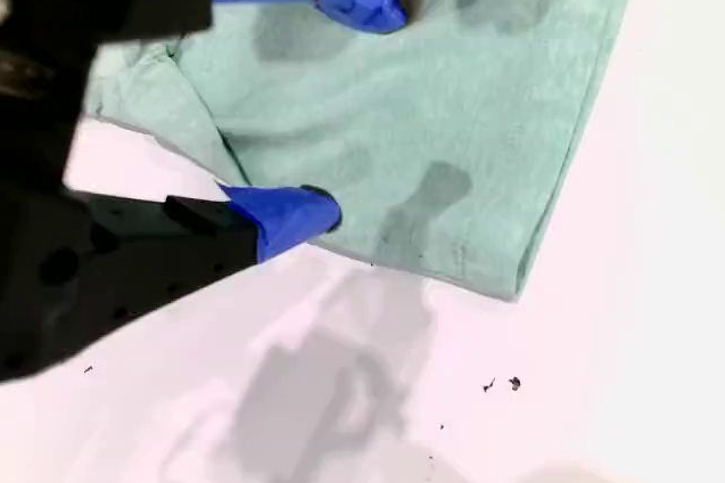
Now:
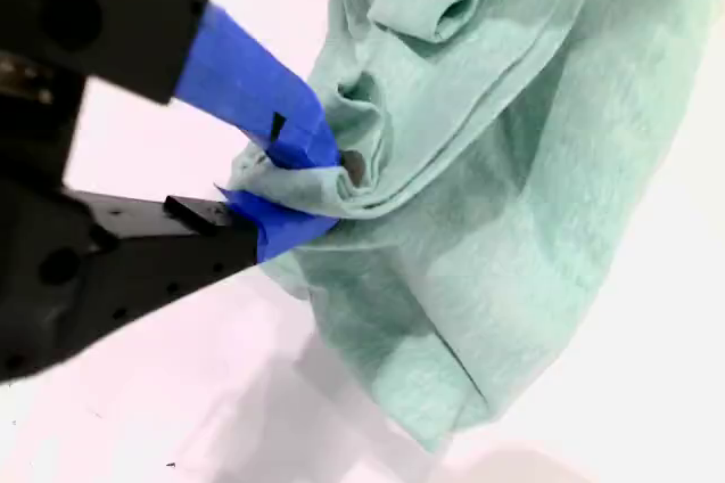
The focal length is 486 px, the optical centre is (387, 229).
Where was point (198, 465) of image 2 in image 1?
[80, 424]
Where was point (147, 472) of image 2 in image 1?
[31, 458]
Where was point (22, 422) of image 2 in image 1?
out of view
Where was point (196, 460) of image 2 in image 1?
[77, 421]
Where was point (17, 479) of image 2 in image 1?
out of view
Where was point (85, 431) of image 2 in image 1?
out of view
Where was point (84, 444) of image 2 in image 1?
out of view
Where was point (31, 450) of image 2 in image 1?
out of view
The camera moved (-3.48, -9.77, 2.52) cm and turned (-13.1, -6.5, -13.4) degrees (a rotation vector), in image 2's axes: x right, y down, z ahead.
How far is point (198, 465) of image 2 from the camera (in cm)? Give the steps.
Same point in image 1: (80, 424)
Lens distortion: too large to triangulate
Depth by eye ≈ 20.6 cm
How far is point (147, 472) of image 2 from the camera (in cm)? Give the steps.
Same point in image 1: (31, 458)
Lens distortion: too large to triangulate
Depth by eye ≈ 22.0 cm
